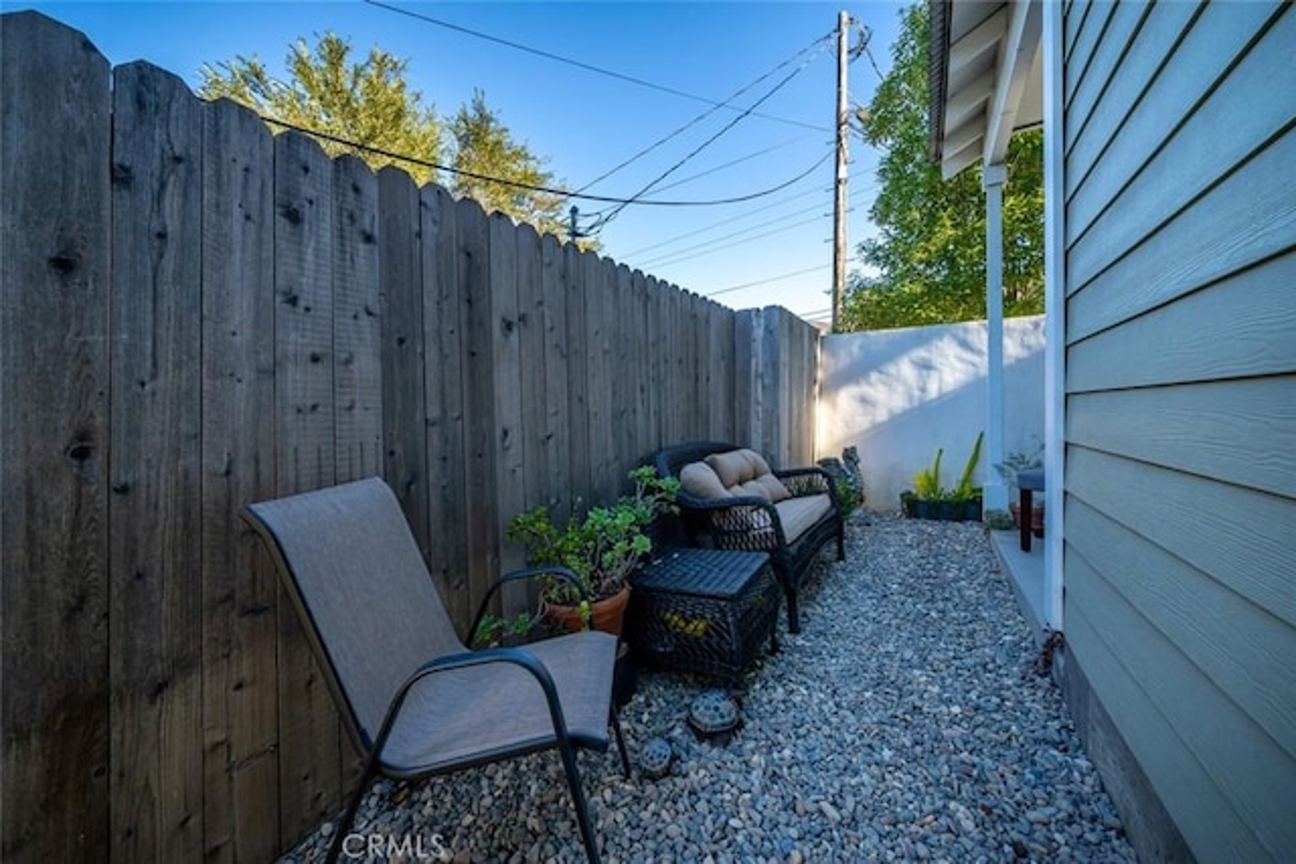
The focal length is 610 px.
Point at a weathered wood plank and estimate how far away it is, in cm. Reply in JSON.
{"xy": [304, 466], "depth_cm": 178.4}
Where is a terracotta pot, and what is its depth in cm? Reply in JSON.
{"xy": [598, 614], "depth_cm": 210.8}
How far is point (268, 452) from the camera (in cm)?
172.6
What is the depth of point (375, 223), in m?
1.927
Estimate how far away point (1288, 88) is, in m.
1.338
